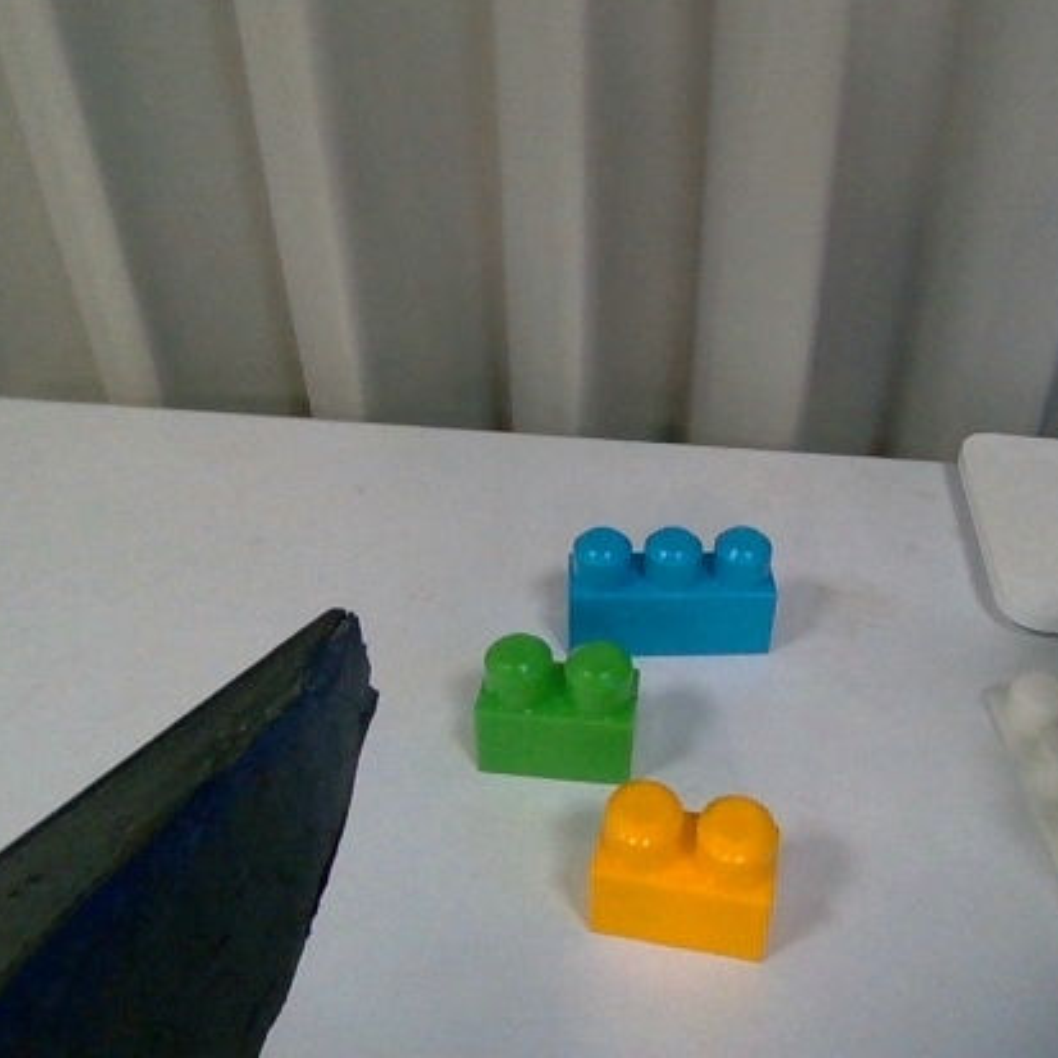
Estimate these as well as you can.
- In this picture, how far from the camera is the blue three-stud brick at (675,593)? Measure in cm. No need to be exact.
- Around 47 centimetres.
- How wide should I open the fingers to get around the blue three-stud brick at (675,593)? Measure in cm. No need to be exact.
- It's about 6 centimetres across.
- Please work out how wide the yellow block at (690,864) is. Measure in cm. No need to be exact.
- I'd say 6 centimetres.
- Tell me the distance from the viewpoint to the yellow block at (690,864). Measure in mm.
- Depth: 353 millimetres.
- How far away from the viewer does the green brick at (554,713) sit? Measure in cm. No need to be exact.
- About 41 centimetres from the camera.
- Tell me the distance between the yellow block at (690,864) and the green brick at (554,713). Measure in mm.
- About 85 millimetres, straight-line.
